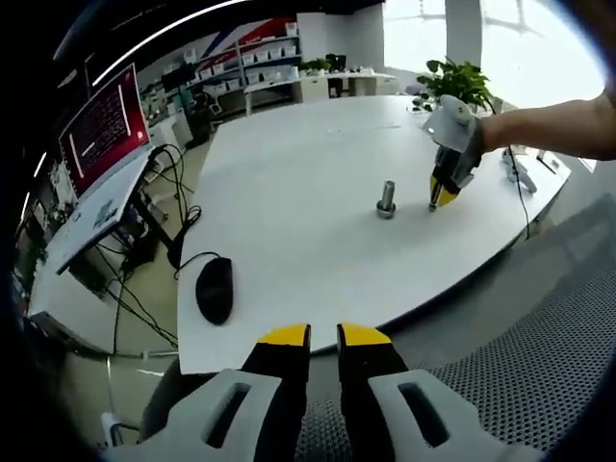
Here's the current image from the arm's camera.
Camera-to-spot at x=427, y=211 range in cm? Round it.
Around 36 centimetres

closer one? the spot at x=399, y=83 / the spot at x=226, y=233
The spot at x=226, y=233

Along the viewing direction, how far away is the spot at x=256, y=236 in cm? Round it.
Around 36 centimetres

